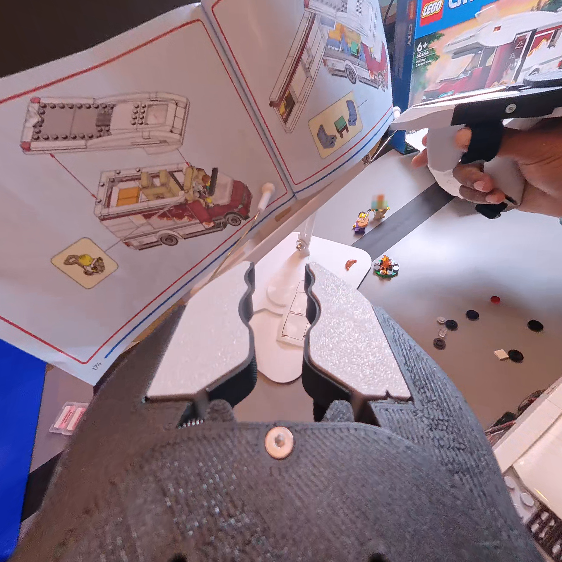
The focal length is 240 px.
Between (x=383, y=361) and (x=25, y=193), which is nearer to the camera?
(x=383, y=361)

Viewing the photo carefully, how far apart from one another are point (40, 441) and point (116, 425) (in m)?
0.41

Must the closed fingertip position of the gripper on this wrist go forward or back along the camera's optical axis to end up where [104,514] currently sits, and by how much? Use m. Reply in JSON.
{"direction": "back", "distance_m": 0.104}

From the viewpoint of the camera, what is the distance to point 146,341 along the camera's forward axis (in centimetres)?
7.8

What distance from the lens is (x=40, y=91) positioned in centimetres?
10.8

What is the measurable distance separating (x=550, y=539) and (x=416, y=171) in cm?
48.4

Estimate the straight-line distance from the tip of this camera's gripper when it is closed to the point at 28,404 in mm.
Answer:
438

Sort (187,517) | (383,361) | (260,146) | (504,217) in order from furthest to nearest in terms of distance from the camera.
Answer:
(504,217) > (260,146) > (383,361) > (187,517)

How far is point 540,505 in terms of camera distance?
12.3cm

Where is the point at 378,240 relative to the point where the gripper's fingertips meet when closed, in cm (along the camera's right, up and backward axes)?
(15.2, 5.4, -22.3)

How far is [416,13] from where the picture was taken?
1.131ft

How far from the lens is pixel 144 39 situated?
0.12 m

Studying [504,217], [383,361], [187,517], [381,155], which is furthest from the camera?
[381,155]

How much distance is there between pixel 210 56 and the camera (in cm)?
14.1

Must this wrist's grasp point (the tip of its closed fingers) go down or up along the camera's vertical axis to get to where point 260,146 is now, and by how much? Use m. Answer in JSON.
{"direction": "up", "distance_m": 0.088}

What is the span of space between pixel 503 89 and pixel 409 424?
31.2 centimetres

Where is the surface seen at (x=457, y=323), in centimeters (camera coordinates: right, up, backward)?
(19.3, -4.7, -25.8)

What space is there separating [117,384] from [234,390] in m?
0.03

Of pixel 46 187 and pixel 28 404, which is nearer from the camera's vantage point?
pixel 46 187

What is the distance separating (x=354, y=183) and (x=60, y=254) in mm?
478

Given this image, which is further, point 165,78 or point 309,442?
point 165,78

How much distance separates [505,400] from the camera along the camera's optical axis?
21.0 centimetres

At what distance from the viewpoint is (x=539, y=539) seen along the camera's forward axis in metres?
0.11

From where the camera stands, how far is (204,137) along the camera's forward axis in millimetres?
152

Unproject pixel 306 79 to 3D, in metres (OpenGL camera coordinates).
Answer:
(0.019, 0.147, -0.172)

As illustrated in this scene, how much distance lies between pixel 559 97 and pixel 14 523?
2.032ft

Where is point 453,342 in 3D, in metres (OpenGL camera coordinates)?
(0.183, -0.065, -0.250)
